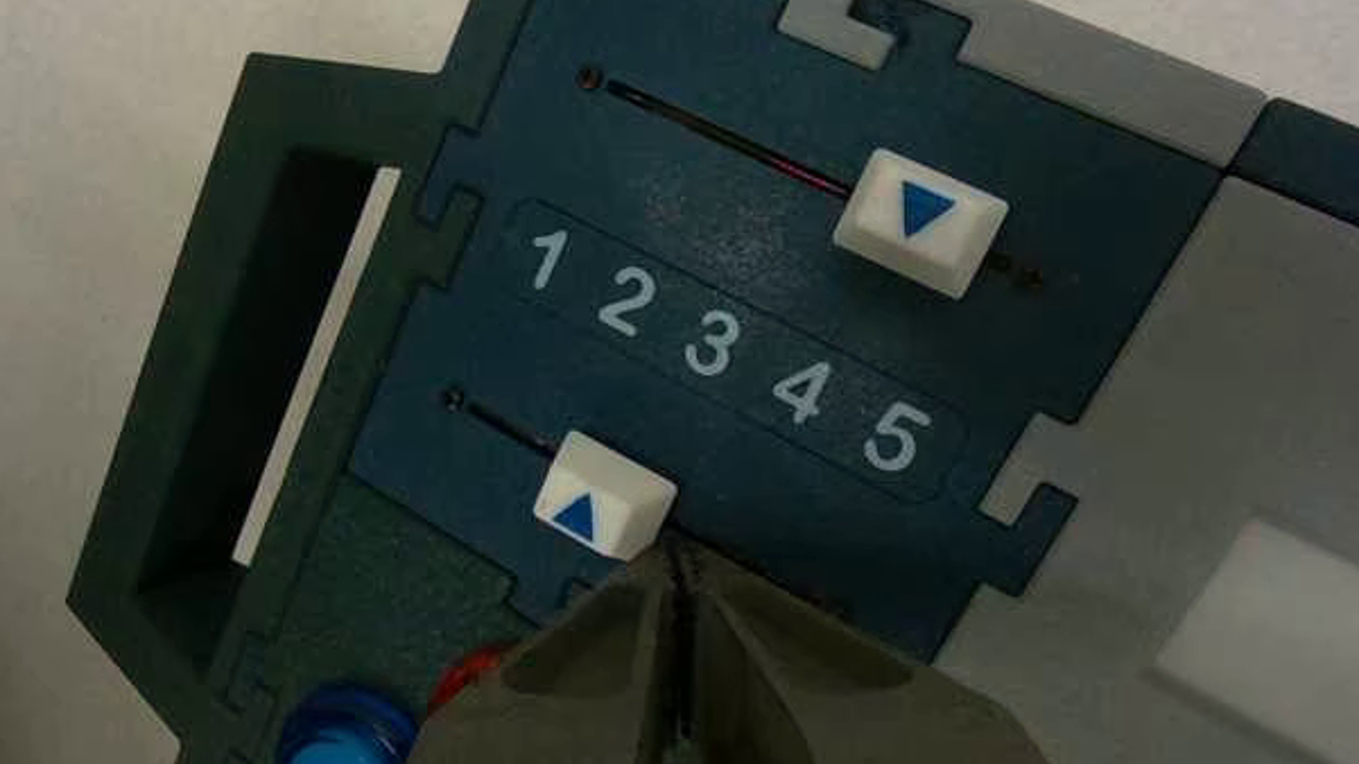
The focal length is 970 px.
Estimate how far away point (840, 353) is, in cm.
14.1
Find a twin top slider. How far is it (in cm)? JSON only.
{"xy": [921, 220], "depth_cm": 12.1}
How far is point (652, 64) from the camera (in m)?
0.145
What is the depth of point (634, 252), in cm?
14.9
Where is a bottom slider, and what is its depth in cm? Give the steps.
Pixel: (600, 498)
Edges: (548, 473), (660, 528)
Span in pixels = √((660 - 548)² + (528 - 473)²) = 125 px
True span ≈ 1.9 cm
Distance = focal length × true span / span in pixels = 970 × 1.9 / 125 = 14.7 cm
